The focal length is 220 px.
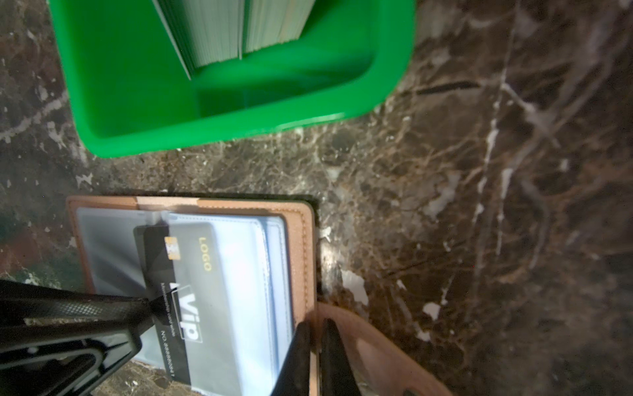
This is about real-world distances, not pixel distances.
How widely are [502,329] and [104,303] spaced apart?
17.8 cm

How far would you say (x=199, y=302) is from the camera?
0.108 metres

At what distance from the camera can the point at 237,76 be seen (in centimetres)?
9.0

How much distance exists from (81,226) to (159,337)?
0.078 metres

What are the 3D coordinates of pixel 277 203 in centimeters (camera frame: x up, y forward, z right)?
(0.1, 9.1, -1.5)

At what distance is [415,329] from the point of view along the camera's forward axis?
0.276 feet

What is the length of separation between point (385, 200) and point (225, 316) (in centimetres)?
8.8

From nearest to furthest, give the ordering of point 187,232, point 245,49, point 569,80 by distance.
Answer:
point 569,80 < point 245,49 < point 187,232

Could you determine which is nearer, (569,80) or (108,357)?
(569,80)

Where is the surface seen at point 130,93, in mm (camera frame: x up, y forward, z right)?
(36, 76, -63)

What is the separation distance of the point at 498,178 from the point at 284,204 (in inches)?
2.86

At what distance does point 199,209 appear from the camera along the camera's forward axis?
0.346ft

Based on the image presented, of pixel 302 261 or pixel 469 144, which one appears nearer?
pixel 469 144

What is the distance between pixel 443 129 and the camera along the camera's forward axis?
0.070 m

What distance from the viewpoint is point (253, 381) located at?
4.12 inches

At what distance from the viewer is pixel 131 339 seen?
102mm

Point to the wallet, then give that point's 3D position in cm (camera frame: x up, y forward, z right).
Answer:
(303,240), at (-1.3, 8.9, -0.4)

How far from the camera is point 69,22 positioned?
0.209 ft
